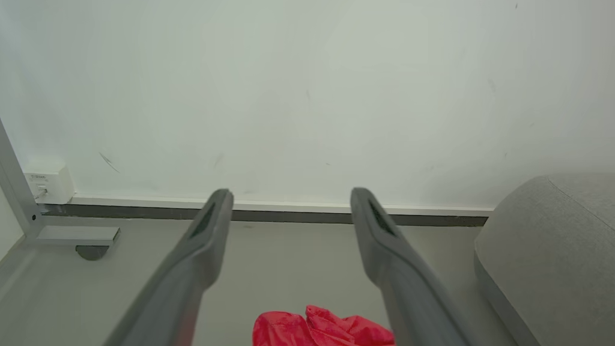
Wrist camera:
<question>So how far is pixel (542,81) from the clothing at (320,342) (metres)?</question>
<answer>Approximately 0.770 m</answer>
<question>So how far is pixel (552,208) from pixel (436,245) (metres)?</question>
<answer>Approximately 0.353 m</answer>
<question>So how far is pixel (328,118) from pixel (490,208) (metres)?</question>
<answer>Approximately 0.604 m</answer>
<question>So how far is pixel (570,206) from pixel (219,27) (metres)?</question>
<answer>Approximately 0.709 m</answer>
